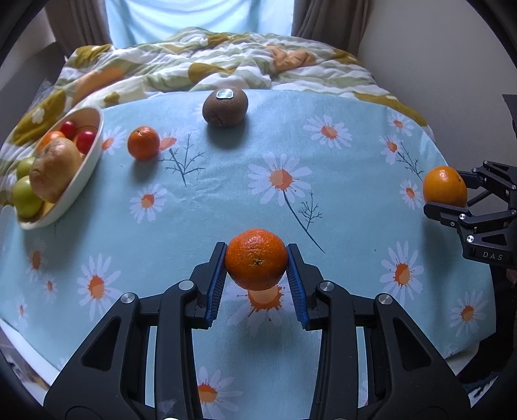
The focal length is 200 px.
Is the mandarin seen at (255, 260) too wide for the robot's fingers, which open to 20 millimeters?
yes
Thinking about the mandarin seen at (255, 260), would the brown kiwi seen at (223, 111) need to go farther away from the camera or closer to the camera to end up in the same spot?
closer
If the robot picked up the mandarin seen at (255, 260) and carried it over to the brown kiwi seen at (223, 111), would it move up or down in the image?
up
